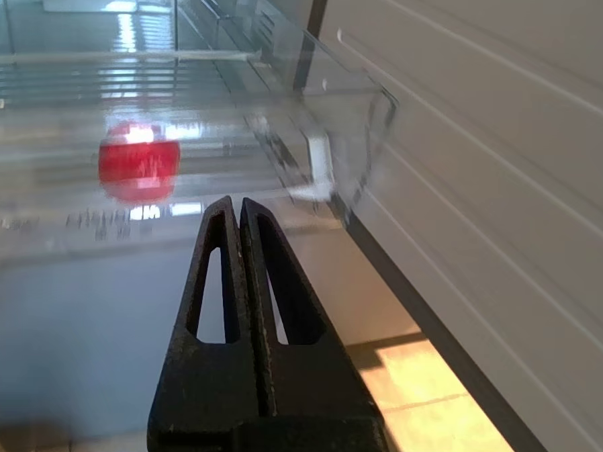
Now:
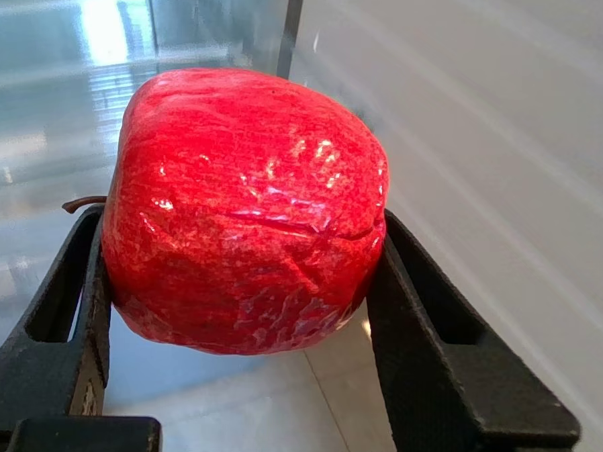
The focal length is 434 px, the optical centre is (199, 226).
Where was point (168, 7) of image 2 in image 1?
[192, 6]
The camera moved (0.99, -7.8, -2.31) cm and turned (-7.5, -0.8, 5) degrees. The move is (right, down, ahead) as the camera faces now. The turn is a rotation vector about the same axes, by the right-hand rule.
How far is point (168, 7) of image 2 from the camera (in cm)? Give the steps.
Match in image 1: (192, 6)
Lens distortion: small
With the camera's turn undone = (192, 6) rotated by (7.5, 0.8, -5) degrees = (174, -69)
Disparity in y = -69 − 7 = -76 px
Pixels from centre = -69 − 226 = -295 px
Depth = (focal length × move down − pixels from centre × move ahead) / disparity = (434 × (-7.8) − (-295) × (-2.31)) / (-76) = (-3385.2 − 681.45) / (-76) = -4066.65 / (-76) = 53.5 cm
